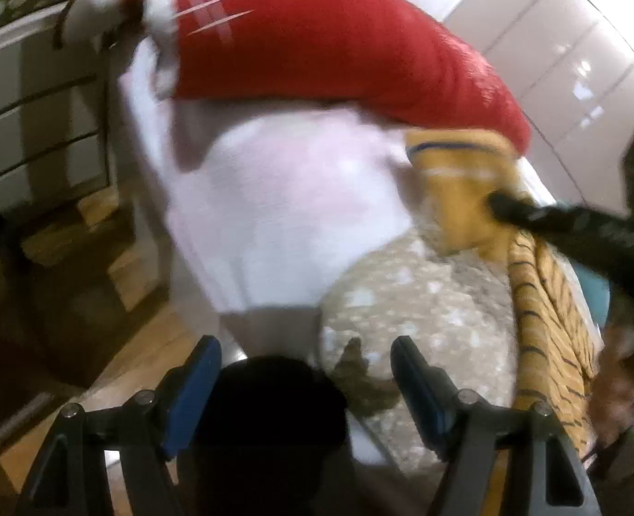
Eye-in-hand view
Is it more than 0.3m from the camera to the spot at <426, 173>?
no
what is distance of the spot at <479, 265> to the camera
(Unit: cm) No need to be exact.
23
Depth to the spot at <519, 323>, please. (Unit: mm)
216
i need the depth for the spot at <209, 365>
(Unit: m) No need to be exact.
0.09
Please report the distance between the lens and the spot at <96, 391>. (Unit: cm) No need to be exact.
38
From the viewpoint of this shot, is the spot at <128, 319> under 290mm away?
no
